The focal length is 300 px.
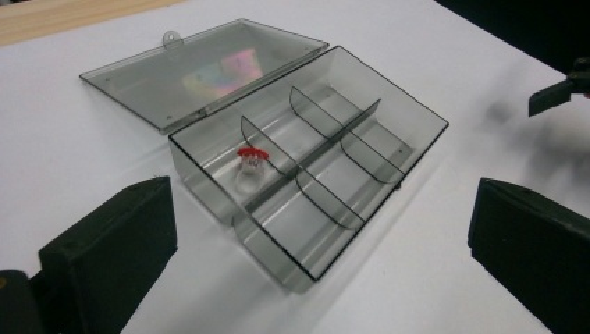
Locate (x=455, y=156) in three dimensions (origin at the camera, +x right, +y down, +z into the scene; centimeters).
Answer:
(15.9, -1.1, 29.7)

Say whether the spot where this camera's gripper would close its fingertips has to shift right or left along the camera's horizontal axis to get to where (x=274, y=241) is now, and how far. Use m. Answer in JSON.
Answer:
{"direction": "left", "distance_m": 0.020}

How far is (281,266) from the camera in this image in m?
0.171

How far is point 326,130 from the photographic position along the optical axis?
10.38 inches

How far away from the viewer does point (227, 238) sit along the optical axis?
0.662 ft

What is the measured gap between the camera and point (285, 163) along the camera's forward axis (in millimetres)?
231

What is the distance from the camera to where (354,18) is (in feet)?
1.326

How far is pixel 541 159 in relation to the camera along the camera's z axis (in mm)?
323

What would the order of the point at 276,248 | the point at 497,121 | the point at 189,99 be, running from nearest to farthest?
the point at 276,248
the point at 189,99
the point at 497,121

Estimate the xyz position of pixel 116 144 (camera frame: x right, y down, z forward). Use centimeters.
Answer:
(-13.3, -1.7, 22.3)

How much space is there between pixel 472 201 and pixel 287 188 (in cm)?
17.0

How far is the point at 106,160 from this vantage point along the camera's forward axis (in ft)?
0.702

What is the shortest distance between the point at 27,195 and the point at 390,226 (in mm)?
250

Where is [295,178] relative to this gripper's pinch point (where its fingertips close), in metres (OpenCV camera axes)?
(-0.009, 0.001, 0.116)

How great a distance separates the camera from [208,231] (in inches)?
7.93

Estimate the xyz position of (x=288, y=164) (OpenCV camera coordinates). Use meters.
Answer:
(-0.005, -0.002, 0.229)

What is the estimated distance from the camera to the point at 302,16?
1.256 feet

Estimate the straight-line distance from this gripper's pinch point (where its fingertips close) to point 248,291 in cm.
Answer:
10.8

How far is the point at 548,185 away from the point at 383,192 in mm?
191

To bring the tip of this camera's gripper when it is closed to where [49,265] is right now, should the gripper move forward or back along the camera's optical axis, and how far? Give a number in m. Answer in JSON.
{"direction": "back", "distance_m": 0.062}

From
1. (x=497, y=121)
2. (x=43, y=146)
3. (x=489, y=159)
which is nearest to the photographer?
(x=43, y=146)

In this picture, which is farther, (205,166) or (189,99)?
(189,99)

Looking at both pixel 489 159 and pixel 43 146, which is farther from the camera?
pixel 489 159

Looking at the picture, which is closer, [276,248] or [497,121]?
[276,248]

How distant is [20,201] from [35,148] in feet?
0.136

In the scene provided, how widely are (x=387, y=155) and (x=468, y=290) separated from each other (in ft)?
0.404

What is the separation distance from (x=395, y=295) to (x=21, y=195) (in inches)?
9.92
